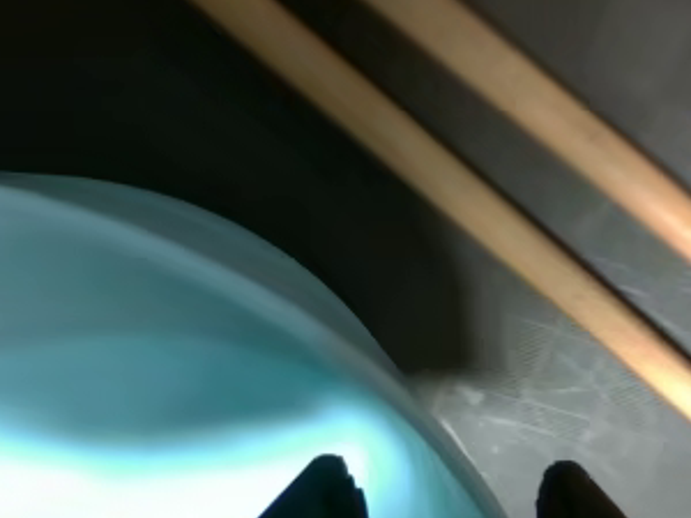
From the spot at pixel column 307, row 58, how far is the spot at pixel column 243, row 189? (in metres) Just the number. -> 0.020
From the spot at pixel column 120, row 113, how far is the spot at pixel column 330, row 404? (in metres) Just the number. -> 0.047
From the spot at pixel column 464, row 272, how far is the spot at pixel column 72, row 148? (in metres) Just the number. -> 0.055
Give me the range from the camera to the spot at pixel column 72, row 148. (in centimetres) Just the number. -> 10.2
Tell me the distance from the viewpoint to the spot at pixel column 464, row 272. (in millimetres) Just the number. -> 108
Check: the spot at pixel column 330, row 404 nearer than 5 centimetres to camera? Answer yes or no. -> No
